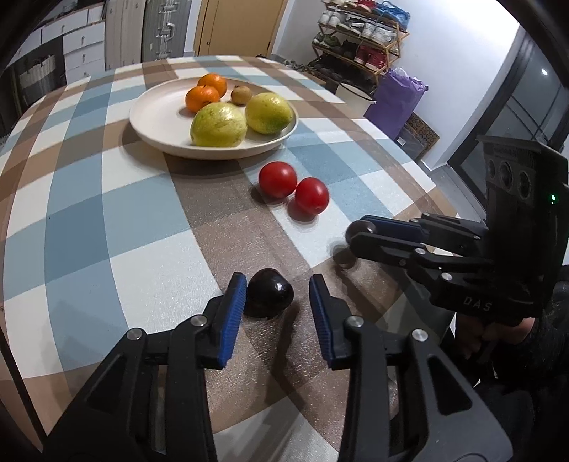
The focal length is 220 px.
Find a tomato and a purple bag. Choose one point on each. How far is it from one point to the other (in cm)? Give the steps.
Tomato: at (277, 177), depth ≈ 16.8 cm
Purple bag: at (400, 92), depth ≈ 99.4 cm
Difference in the image plane ≈ 105.3 cm
Depth difference = 99.4 − 16.8 = 82.6 cm
Straight-line distance = √(difference in the image plane² + depth difference²) = √(105.3² + 82.6²) = 133.8 cm
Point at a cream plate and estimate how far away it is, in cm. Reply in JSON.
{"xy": [160, 119], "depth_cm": 20.7}
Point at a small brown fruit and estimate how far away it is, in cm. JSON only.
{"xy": [242, 95], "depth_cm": 25.3}
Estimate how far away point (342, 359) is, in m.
0.066
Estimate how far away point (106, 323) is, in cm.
9.2
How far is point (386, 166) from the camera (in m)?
0.290
